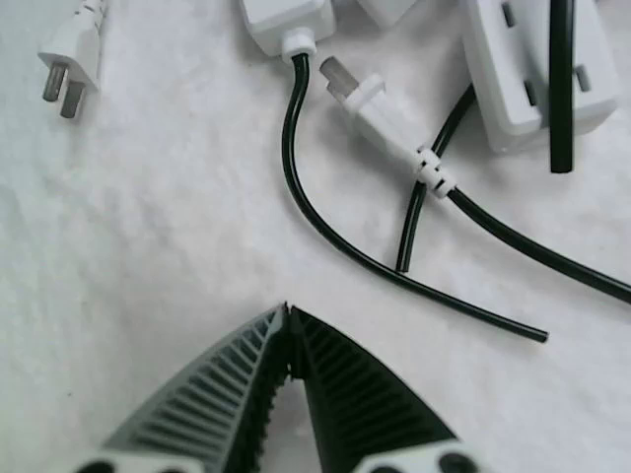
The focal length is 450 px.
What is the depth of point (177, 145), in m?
0.147
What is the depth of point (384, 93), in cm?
12.4
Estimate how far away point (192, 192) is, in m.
0.144
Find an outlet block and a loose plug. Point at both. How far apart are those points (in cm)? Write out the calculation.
Outlet block: at (537, 64), depth ≈ 10.7 cm
Loose plug: at (72, 60), depth ≈ 14.2 cm
Offset in the image plane ≈ 13.0 cm
Depth offset = 14.2 - 10.7 = 3.5 cm
Total distance = √(offset in the image plane² + depth offset²) = √(13.0² + 3.5²) = 13.5 cm
